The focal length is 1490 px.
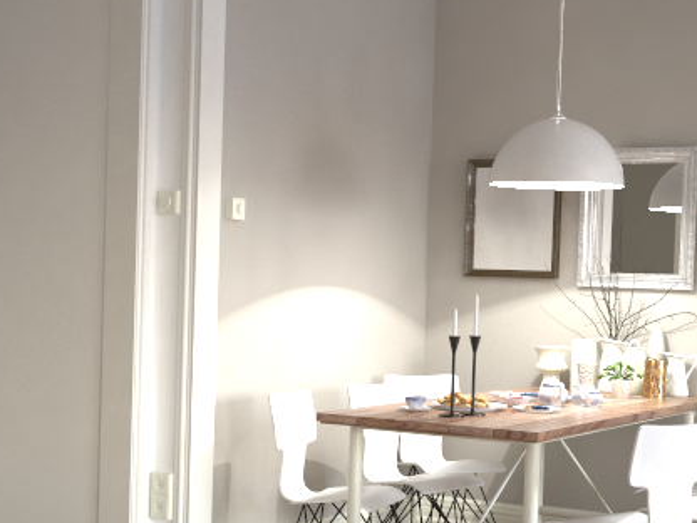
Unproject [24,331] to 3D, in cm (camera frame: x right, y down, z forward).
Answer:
(-123, 26, 562)

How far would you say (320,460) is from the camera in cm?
648

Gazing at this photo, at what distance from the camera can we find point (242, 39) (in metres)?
5.89

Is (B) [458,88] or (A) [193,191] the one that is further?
(B) [458,88]

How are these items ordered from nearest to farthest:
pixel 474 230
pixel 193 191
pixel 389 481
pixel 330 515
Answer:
pixel 193 191
pixel 389 481
pixel 330 515
pixel 474 230

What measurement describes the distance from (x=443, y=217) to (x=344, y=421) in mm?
2238

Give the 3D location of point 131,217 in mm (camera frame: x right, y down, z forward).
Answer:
(-783, -159, 5359)

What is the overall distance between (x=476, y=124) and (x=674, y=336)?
1398 millimetres

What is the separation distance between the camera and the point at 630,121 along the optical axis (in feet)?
22.3

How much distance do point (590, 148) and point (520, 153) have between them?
0.88ft

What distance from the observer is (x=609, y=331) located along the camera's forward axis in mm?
6819

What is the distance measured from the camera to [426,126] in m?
7.25

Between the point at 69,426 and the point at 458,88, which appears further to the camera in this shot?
the point at 458,88

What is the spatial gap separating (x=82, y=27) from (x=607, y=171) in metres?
2.05

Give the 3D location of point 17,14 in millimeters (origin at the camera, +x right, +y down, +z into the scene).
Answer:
(-1255, -935, 5667)

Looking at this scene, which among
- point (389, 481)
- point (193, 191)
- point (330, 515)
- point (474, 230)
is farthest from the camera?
point (474, 230)

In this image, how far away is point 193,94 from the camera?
5403 mm

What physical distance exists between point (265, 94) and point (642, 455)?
2.19 meters

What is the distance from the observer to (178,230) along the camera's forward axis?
5424 millimetres

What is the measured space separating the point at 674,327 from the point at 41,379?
2839mm

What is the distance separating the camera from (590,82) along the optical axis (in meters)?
6.89

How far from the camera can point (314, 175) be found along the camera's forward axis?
6375 mm

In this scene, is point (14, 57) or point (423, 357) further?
point (423, 357)
